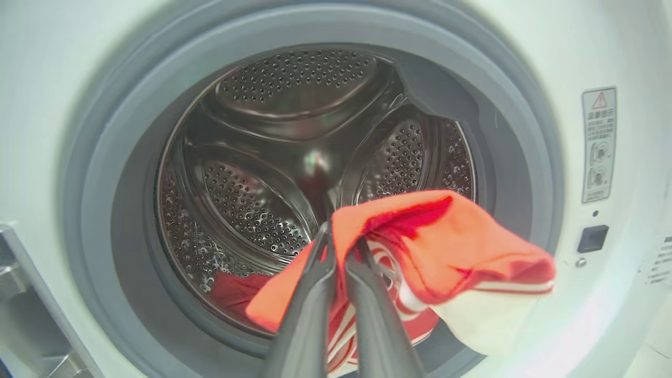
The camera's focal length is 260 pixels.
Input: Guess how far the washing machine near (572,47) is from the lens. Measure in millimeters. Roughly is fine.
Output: 130
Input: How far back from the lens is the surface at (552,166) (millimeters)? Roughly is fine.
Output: 148
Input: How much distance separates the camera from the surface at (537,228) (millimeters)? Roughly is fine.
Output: 157
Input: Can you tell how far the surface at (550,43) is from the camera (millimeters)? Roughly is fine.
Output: 129
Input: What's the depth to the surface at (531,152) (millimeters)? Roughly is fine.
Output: 144
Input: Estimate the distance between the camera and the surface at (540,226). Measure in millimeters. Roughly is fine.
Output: 156
